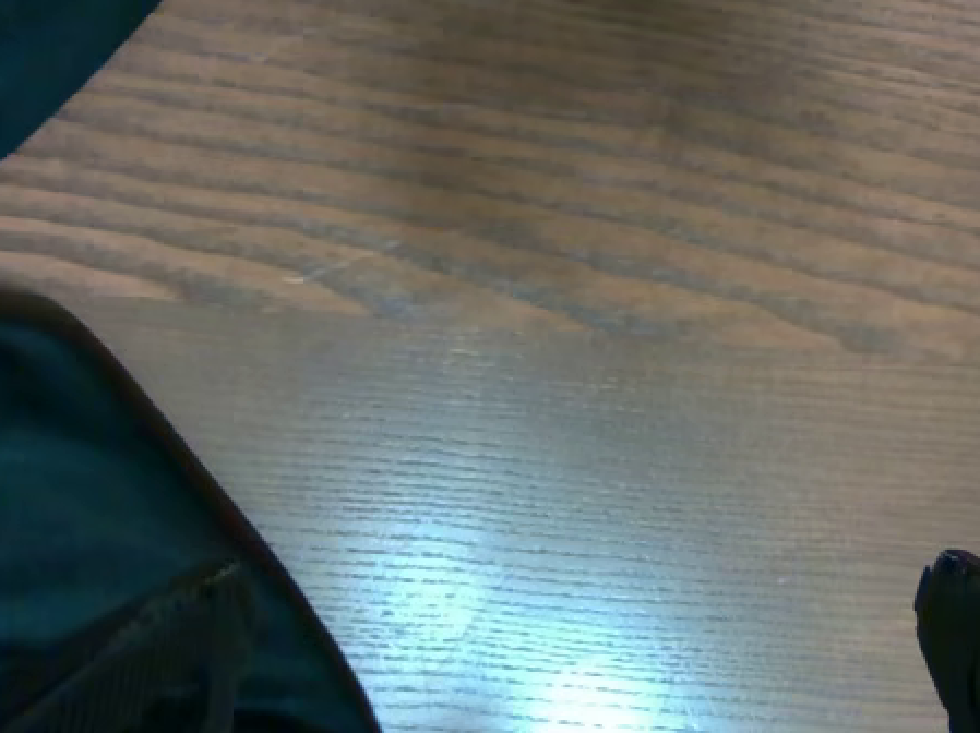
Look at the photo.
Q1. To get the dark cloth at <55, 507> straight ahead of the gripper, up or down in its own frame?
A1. It's down.

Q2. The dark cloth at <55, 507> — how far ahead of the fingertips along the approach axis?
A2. That'd be 103 mm.

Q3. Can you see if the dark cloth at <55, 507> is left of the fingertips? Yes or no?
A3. yes

